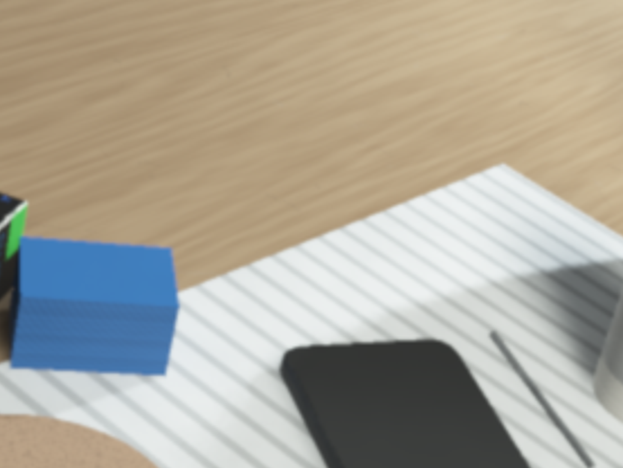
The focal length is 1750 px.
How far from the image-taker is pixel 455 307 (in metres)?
0.708

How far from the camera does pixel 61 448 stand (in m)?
0.586

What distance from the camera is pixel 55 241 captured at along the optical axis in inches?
25.13

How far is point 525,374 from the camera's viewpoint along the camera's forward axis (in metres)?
0.671

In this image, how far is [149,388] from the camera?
627mm

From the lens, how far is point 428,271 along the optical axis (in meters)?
0.727
